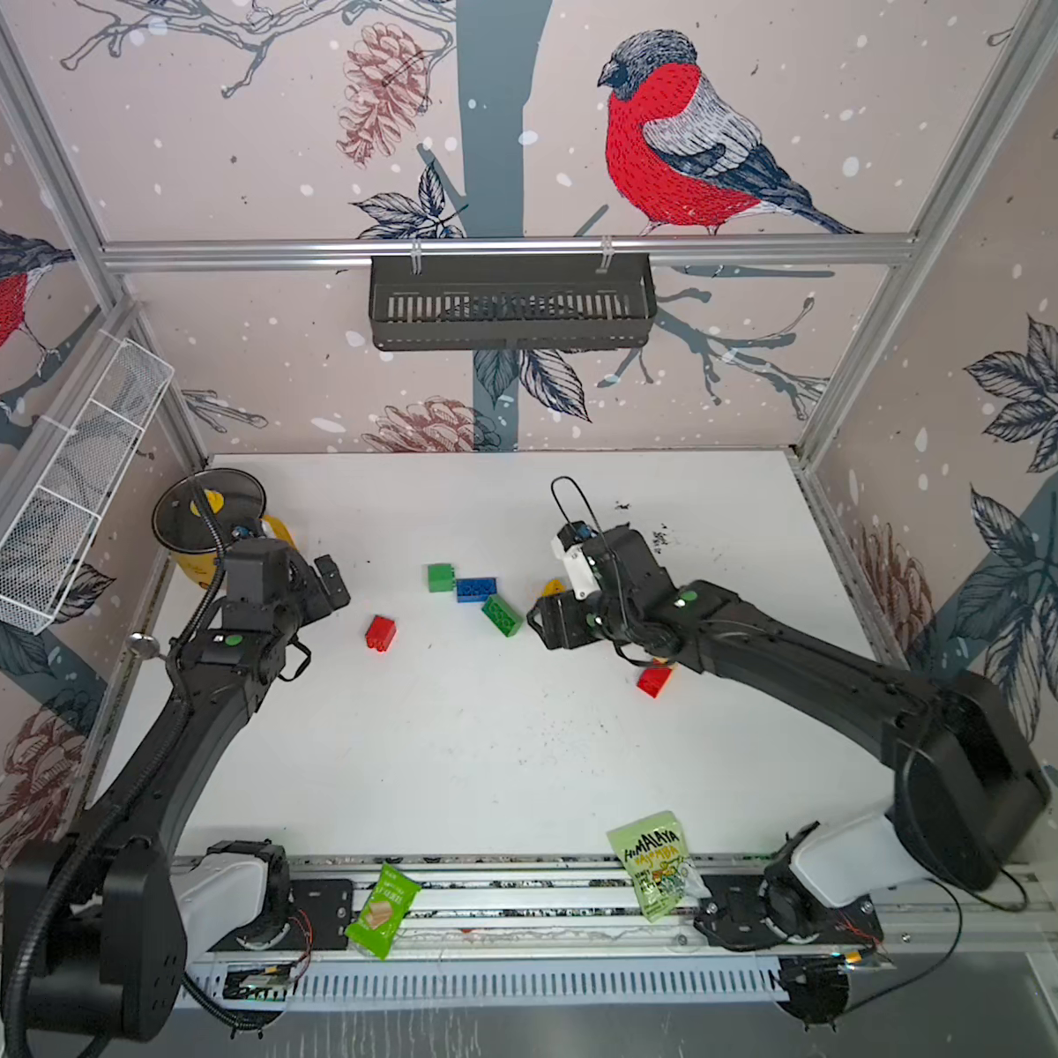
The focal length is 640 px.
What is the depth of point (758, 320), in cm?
107.0
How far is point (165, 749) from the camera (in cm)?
48.6
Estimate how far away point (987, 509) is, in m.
0.802
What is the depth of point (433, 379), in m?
1.154
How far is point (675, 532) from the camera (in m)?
1.112
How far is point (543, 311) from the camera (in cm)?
107.2
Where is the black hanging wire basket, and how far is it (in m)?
(417, 301), 0.957 m
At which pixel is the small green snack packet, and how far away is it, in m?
(375, 929), 0.726 m
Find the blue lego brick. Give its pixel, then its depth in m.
(468, 591), 1.015 m
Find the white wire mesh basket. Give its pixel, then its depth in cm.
(95, 455), 92.1 cm
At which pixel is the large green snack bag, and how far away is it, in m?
(653, 848), 0.785 m
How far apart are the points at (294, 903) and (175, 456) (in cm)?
82.3
